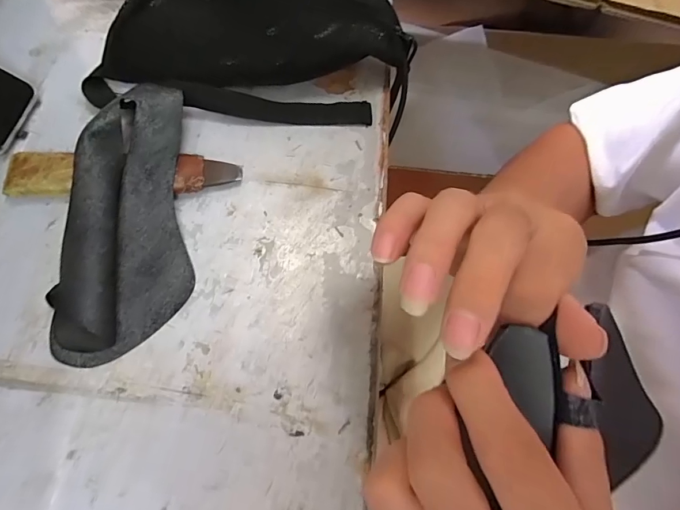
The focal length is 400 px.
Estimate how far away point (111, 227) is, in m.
0.298
